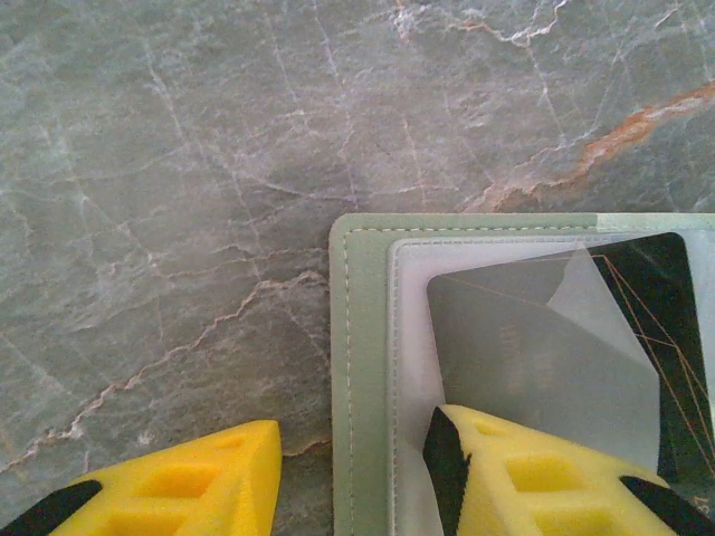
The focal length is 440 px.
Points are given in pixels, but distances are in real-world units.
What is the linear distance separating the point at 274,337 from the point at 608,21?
0.327 ft

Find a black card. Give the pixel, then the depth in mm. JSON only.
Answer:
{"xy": [670, 325], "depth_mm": 95}

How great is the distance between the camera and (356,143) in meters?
0.091

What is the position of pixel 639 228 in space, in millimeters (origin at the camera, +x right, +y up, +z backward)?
(65, 9, -98)

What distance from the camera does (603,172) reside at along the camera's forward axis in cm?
9.9

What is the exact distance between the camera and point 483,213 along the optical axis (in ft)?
0.314

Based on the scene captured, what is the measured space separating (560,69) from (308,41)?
0.054 metres

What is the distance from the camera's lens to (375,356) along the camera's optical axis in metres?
0.094

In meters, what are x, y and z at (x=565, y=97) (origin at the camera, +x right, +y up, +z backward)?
(0.047, 0.038, -0.096)

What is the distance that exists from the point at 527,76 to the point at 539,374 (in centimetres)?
6.4

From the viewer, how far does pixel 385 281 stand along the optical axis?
0.093 metres

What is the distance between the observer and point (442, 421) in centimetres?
8.6

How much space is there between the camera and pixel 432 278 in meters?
0.092

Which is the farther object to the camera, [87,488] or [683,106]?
[683,106]

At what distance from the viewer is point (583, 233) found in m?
0.096

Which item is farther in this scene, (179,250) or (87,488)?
(179,250)

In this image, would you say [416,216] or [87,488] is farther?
[416,216]

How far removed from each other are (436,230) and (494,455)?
0.045m

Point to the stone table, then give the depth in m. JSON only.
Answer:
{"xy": [168, 168], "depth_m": 0.087}
